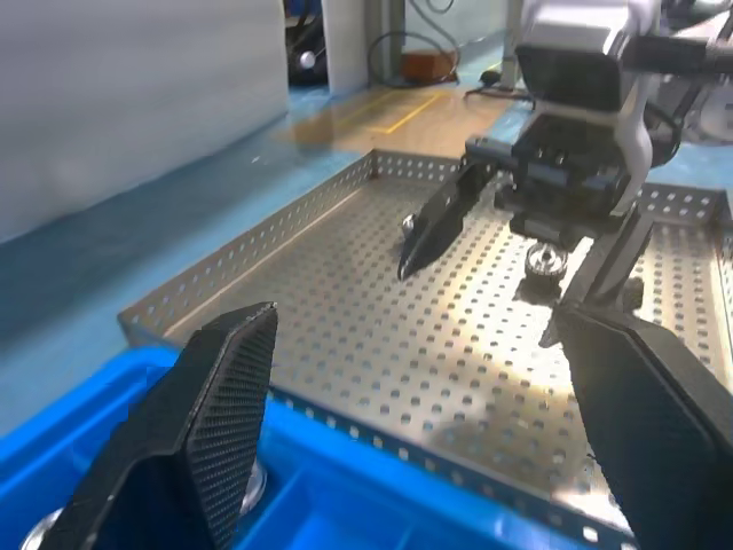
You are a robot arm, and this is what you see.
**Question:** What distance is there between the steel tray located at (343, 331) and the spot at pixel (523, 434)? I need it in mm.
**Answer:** It's about 150mm.

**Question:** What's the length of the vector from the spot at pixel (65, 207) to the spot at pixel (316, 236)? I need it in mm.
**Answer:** Approximately 336mm.

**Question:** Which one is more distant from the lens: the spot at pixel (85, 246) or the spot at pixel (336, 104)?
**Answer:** The spot at pixel (336, 104) is further away.

